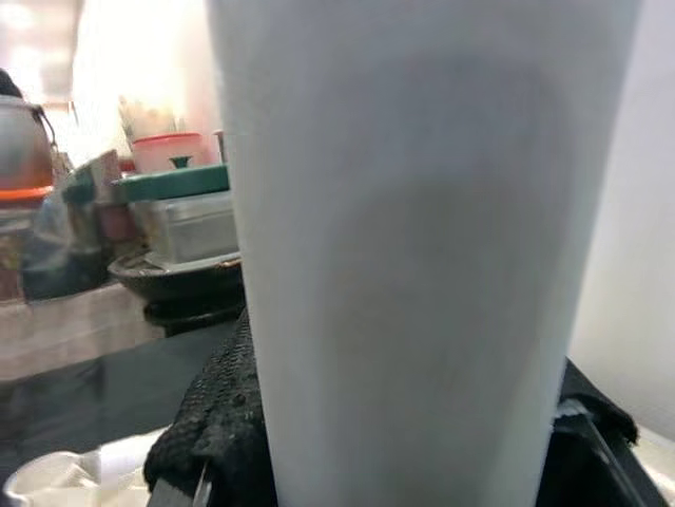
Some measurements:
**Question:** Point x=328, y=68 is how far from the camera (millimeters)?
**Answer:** I'd say 45 millimeters.

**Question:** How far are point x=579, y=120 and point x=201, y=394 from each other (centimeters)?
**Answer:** Somewhere around 6 centimeters.

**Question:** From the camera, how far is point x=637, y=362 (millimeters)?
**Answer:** Looks like 419 millimeters.

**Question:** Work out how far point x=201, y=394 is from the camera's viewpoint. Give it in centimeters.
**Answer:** It's roughly 6 centimeters from the lens.

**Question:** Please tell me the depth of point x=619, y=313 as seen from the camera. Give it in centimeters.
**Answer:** I'd say 42 centimeters.

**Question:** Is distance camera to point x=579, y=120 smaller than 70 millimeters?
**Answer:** Yes.

